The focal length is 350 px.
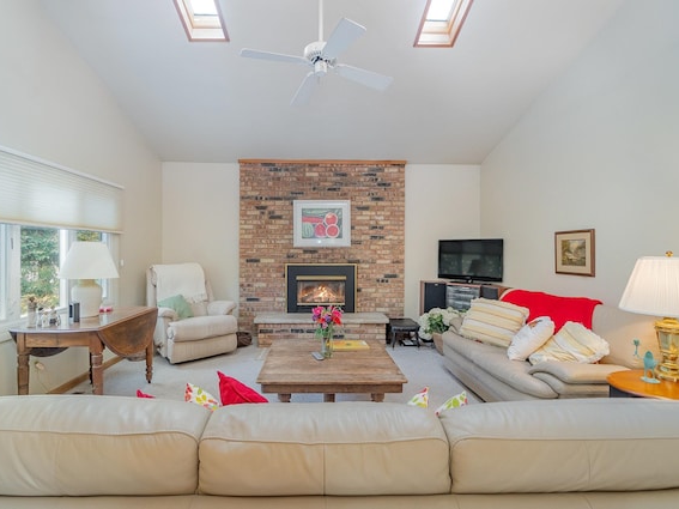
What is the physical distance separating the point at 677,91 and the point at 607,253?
119cm

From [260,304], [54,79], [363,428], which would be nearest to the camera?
[363,428]

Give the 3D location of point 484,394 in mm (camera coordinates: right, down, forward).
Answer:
(1150, 1117, 2796)

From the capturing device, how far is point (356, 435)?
79 cm

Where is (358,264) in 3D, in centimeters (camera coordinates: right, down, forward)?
(26, 14, 491)

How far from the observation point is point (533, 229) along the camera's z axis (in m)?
3.86

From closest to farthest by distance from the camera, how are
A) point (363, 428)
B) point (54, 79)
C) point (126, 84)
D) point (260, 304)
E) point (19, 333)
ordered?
point (363, 428) → point (19, 333) → point (54, 79) → point (126, 84) → point (260, 304)

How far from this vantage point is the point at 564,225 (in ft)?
11.1

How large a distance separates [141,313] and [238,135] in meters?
2.48

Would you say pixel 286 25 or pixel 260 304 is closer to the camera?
pixel 286 25

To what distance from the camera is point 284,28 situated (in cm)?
299

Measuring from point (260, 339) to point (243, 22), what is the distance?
3387mm

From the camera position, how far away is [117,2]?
2717 mm

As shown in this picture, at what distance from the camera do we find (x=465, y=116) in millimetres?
4096

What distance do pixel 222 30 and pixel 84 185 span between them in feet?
6.19

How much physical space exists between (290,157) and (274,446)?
440cm

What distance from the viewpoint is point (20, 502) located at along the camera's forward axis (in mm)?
740

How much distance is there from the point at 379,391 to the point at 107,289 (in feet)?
10.2

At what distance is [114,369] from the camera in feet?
11.3

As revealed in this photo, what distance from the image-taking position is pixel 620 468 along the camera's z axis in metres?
0.80

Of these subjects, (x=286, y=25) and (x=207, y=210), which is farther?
(x=207, y=210)

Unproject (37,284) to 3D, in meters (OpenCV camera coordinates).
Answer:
(-2.48, 0.25, 2.75)

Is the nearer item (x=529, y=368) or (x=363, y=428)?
(x=363, y=428)
